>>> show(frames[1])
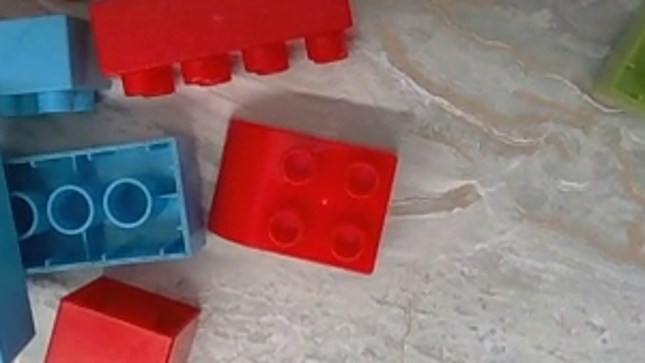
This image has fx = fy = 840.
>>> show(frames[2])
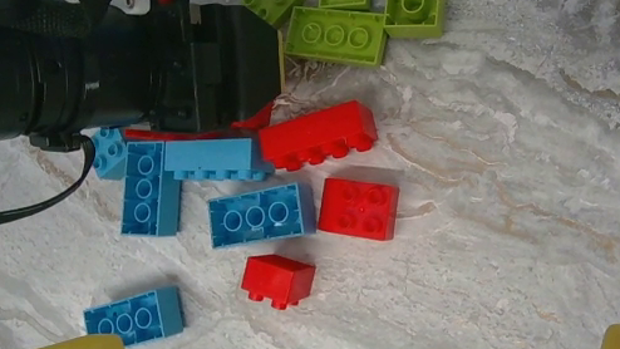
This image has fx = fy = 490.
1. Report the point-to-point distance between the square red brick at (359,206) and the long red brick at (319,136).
roughly 0.047 m
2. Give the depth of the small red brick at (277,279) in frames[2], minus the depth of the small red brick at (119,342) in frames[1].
0.067 m
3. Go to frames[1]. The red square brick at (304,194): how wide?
roughly 0.032 m
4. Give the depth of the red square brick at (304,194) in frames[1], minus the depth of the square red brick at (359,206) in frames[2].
-0.067 m
